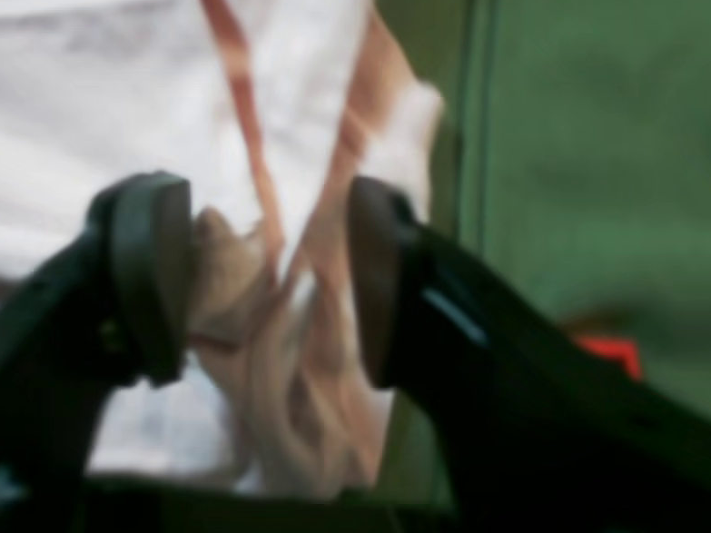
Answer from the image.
**Question:** Say the depth of pixel (359,54).
**Answer:** About 127 mm

**Question:** Figure out whether pixel (505,306) or pixel (47,93) is nearer the camera.
**Answer:** Pixel (505,306)

**Question:** I'm wondering how far pixel (480,56) is from pixel (47,93).
**Answer:** About 124 mm

**Question:** How far away does pixel (204,176) sit from the point where this was shot?
**Answer:** About 120 mm

